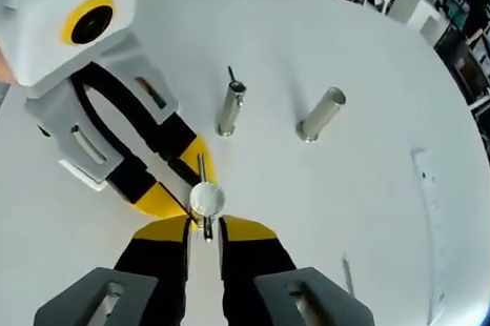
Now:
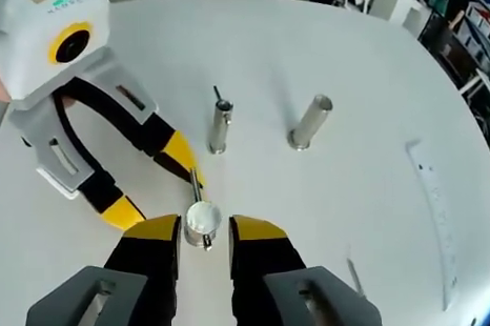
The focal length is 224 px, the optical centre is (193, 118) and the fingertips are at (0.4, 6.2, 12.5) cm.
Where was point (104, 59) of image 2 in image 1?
[127, 43]
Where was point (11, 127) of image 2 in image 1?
[24, 115]
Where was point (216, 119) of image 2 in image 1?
[227, 100]
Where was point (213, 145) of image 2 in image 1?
[222, 127]
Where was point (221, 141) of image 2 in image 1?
[230, 123]
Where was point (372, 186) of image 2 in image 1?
[374, 188]
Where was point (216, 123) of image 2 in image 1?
[227, 104]
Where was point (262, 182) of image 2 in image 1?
[267, 170]
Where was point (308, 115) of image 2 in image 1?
[320, 107]
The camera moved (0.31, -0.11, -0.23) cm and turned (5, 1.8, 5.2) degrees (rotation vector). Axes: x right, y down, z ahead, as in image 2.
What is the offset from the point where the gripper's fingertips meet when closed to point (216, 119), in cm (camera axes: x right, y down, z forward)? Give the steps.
Match in image 1: (227, 100)
Lens distortion: small
With the camera's turn undone = (227, 100) rotated by (-5, -1.8, -5.2) degrees = (219, 117)
Parallax in x = 219 - 216 = 3 px, too small to triangulate
Estimated depth ≈ 17.6 cm
Right of the camera = (x - centre x) * depth / focal length = (216 - 193) * 17.6 / 224 = 1.8 cm
Down from the camera = (y - centre y) * depth / focal length = (119 - 118) * 17.6 / 224 = 0.1 cm
From the fingertips = (right, down, depth) - fingertips = (1.8, 0.1, 17.6) - (0.4, 6.2, 12.5) = (1.4, -6.1, 5.1) cm
Between the fingers? no
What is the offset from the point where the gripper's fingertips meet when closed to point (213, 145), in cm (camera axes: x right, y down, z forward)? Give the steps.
Match in image 1: (222, 127)
Lens distortion: small
With the camera's turn undone = (222, 127) rotated by (-5, -1.8, -5.2) degrees = (217, 144)
Parallax in x = 217 - 213 = 4 px, too small to triangulate
Estimated depth ≈ 20.4 cm
Right of the camera = (x - centre x) * depth / focal length = (213 - 193) * 20.4 / 224 = 1.8 cm
Down from the camera = (y - centre y) * depth / focal length = (145 - 118) * 20.4 / 224 = 2.5 cm
From the fingertips = (right, down, depth) - fingertips = (1.8, 2.5, 20.4) - (0.4, 6.2, 12.5) = (1.4, -3.7, 7.9) cm
Between the fingers? no
